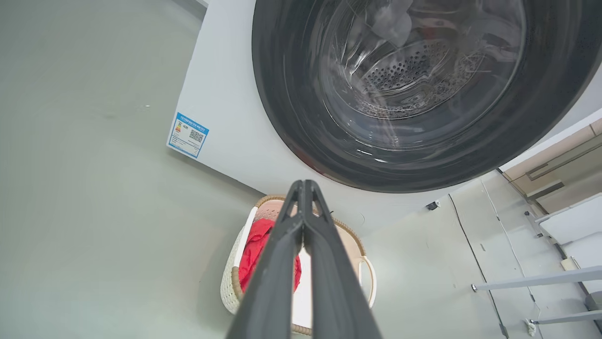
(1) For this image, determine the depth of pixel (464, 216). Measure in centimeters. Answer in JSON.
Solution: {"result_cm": 162.1}
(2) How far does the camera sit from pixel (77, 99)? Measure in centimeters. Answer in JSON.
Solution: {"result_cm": 50.8}
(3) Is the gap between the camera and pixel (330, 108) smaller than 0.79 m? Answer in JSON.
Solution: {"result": true}
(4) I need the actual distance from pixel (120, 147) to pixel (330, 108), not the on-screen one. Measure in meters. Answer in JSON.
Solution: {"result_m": 0.482}
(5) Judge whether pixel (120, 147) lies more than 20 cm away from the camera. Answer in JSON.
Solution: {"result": true}
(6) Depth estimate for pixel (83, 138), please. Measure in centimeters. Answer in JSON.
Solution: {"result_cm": 47.3}
